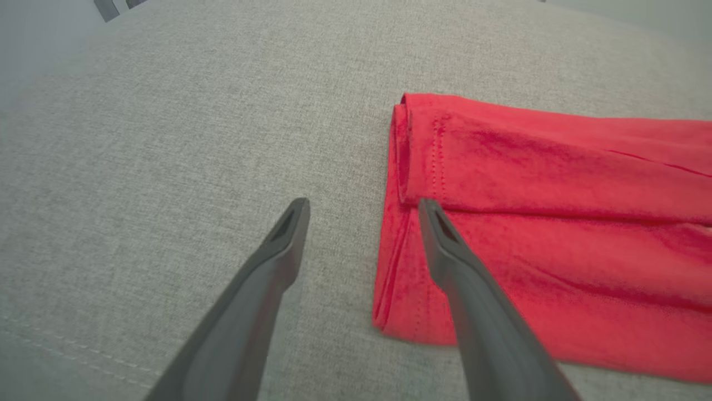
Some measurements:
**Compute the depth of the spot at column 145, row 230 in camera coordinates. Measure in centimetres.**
12.3 centimetres

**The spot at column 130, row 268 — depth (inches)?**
4.6 inches

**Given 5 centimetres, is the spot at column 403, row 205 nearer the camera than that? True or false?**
false

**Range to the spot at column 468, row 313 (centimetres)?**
6.7 centimetres

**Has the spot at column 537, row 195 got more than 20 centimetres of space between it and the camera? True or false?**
false

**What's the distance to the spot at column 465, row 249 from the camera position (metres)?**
0.080 metres

